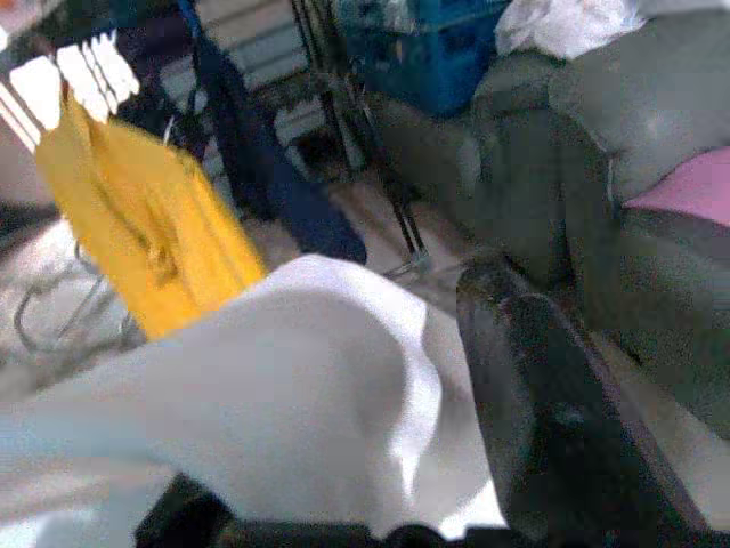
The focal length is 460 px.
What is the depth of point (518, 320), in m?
0.069
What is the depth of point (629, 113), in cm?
60.7
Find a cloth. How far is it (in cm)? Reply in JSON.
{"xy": [140, 204], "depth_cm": 64.0}
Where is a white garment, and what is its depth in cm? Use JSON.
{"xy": [564, 29], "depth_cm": 70.6}
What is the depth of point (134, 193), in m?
0.631
